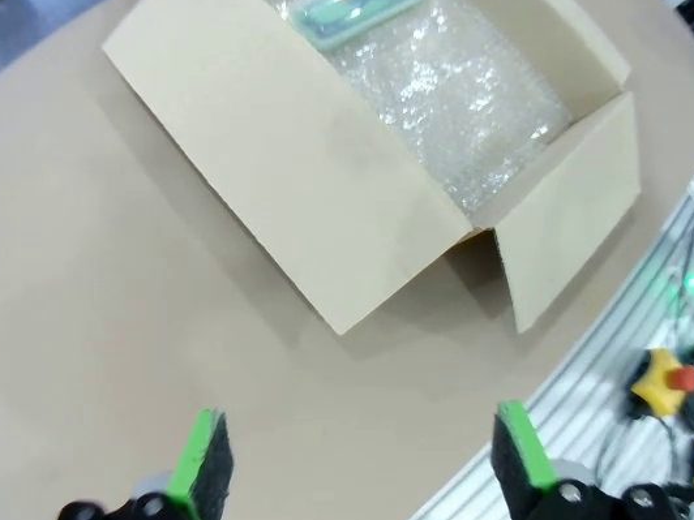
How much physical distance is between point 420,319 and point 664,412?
1.542 feet

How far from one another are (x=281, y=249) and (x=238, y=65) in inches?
5.83

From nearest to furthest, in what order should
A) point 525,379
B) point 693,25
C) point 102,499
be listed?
1. point 102,499
2. point 525,379
3. point 693,25

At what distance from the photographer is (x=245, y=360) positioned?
1.228ft

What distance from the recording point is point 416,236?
0.34m

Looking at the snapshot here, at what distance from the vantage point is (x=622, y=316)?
0.64 metres

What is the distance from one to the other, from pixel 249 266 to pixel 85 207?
15.7 cm

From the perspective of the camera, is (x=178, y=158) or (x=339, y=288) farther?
(x=178, y=158)

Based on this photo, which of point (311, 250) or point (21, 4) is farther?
point (21, 4)

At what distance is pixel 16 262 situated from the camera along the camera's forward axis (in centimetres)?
34.5

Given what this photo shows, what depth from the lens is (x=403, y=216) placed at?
1.099ft

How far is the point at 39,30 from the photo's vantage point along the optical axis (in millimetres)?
1270

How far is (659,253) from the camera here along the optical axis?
0.69m

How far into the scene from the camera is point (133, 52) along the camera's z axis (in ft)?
1.16

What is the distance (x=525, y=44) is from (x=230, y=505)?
54.4 cm

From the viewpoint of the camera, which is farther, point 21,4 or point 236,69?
point 21,4

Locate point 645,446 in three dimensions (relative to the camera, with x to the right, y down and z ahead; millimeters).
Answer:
(473, 289, 603)

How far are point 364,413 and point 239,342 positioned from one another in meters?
0.12

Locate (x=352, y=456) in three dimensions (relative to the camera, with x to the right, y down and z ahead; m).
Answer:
(0.005, 0.166, 0.376)

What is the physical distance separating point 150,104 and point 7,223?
0.17 meters

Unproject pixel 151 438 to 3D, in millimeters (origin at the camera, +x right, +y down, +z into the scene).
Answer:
(-160, 144, 345)

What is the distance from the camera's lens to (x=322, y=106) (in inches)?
13.19

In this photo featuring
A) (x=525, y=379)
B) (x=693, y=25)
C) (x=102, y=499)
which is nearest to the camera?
(x=102, y=499)
